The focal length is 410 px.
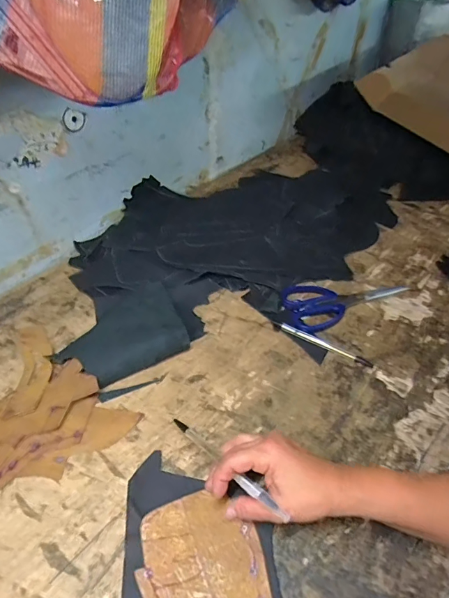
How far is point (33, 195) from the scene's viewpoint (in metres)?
0.577

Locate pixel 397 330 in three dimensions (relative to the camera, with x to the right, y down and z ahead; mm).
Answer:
(232, 42, 553)

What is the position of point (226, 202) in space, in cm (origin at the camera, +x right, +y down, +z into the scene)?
(0.3, -16.7, 71.3)

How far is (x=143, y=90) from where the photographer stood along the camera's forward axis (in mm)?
431

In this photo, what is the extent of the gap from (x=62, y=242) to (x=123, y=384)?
28.3cm

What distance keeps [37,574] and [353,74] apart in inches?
45.37

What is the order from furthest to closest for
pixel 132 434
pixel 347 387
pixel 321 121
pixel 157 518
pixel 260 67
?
1. pixel 321 121
2. pixel 260 67
3. pixel 347 387
4. pixel 132 434
5. pixel 157 518

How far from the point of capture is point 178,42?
45.1 cm

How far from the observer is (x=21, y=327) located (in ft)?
1.801

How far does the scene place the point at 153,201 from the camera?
28.41 inches

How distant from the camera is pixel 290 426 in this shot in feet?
1.482

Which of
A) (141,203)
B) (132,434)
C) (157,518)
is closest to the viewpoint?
(157,518)

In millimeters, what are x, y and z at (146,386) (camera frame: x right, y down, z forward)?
(-93, 103, 488)

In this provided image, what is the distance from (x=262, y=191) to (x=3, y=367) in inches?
18.78

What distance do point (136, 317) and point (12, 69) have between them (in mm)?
299

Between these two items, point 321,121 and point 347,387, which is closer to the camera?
point 347,387

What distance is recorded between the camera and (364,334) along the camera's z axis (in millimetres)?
545

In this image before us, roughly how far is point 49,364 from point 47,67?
0.318 meters

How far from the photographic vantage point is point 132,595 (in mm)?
341

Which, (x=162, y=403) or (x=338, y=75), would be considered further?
(x=338, y=75)

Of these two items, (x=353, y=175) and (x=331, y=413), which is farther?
(x=353, y=175)

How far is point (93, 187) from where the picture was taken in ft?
2.106

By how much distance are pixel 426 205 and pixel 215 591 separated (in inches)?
27.62
